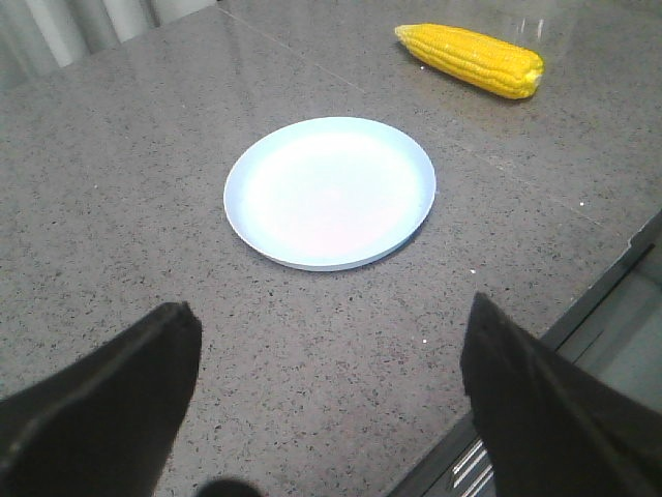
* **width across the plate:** 18.0 cm.
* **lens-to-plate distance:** 45.2 cm.
